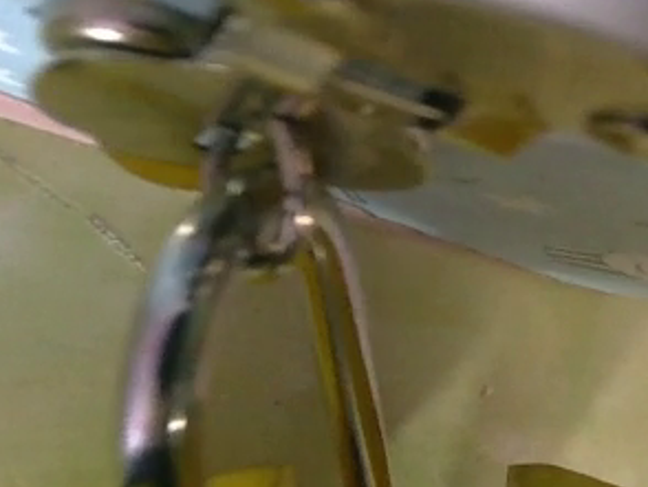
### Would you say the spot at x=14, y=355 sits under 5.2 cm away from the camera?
No.

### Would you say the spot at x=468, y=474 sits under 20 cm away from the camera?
Yes.

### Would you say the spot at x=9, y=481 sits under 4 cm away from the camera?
No.

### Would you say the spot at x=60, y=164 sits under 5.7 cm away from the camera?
No.

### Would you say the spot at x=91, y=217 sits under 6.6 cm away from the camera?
No.

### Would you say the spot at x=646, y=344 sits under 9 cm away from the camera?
No.

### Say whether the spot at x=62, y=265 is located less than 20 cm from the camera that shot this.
Yes.

